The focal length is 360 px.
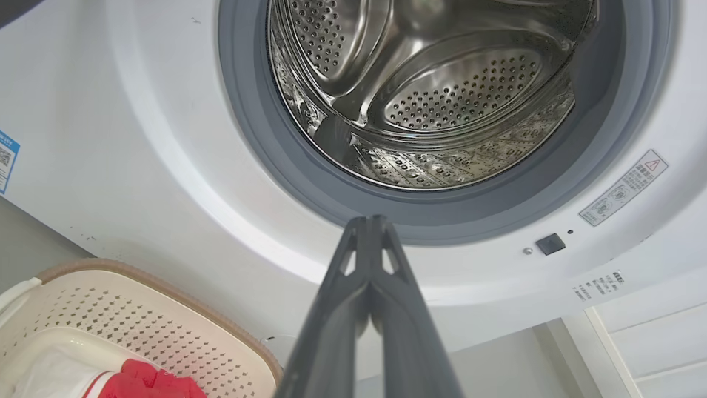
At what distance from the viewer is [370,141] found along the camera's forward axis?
73.3 cm

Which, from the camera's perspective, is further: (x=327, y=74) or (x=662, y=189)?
(x=327, y=74)

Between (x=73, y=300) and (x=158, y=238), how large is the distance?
10.5cm

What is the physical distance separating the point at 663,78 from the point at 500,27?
41.1 centimetres

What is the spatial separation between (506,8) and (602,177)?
0.41 metres

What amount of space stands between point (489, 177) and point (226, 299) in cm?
37.0

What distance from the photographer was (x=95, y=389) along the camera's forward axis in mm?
361

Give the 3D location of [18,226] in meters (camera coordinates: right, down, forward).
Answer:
(-0.426, 0.035, 0.472)

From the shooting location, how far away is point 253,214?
1.356 feet

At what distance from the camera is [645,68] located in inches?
9.69

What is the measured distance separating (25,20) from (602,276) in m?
0.57

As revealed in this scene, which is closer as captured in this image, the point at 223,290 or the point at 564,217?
the point at 564,217

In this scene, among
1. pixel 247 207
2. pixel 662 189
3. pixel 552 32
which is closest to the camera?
pixel 662 189

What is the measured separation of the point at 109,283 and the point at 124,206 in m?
0.09

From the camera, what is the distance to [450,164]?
690 millimetres

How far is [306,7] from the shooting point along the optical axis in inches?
26.14

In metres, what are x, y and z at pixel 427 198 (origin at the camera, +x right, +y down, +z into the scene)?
(0.086, -0.001, 0.420)

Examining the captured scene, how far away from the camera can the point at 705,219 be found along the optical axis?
0.29 metres

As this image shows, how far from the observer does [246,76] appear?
1.046 feet

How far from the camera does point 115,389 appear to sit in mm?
362

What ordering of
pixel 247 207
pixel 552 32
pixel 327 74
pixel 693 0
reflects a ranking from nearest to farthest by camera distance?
pixel 693 0 → pixel 247 207 → pixel 552 32 → pixel 327 74

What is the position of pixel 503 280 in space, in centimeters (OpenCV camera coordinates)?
(16.9, 9.2, 40.0)

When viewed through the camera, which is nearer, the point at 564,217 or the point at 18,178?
the point at 564,217
